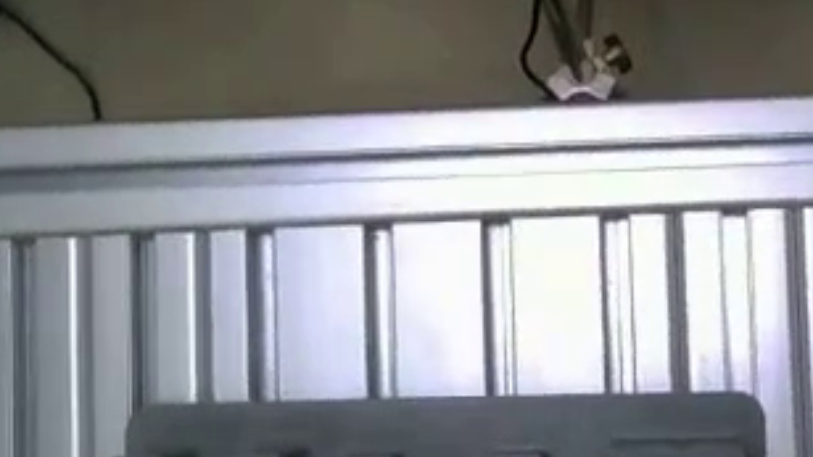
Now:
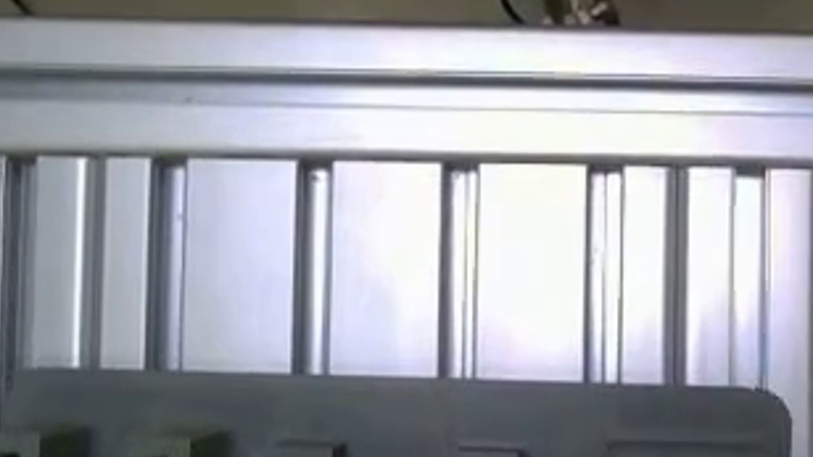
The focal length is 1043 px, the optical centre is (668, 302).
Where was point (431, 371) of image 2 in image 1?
[479, 390]
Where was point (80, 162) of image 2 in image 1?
[189, 236]
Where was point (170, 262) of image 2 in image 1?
[260, 312]
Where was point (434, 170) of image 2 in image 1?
[474, 225]
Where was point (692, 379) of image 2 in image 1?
[696, 386]
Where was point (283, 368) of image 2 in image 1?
[359, 393]
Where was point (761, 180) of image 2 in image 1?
[744, 219]
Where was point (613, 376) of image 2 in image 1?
[630, 387]
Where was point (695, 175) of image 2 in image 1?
[689, 218]
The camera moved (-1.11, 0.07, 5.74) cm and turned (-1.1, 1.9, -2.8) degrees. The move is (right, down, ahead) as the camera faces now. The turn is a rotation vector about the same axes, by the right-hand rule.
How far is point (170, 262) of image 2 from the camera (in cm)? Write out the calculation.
Same point in image 1: (260, 312)
Lens distortion: small
Without the rotation = (260, 312) rotated by (1.1, -1.9, 2.8) degrees = (220, 271)
Parallax in x = 220 − 170 = 50 px
Pixels from centre = 220 − 668 = -448 px
Depth = (focal length × move right − pixels from centre × move ahead) ÷ parallax = (1043 × (-1.11) − (-448) × 5.74) ÷ 50 = (-1157.73 − (-2571.52)) ÷ 50 = 1413.79 ÷ 50 = 28.3 cm
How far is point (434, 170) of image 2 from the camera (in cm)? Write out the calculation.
Same point in image 1: (474, 225)
Lens distortion: small
Without the rotation = (474, 225) rotated by (1.1, -1.9, 2.8) degrees = (442, 194)
Parallax in y = 194 − 170 = 24 px
Pixels from centre = 194 − 302 = -108 px
Depth = (focal length × move down − pixels from centre × move ahead) ÷ parallax = (1043 × 0.07 − (-108) × 5.74) ÷ 24 = (73.01 − (-619.92)) ÷ 24 = 692.93 ÷ 24 = 28.9 cm
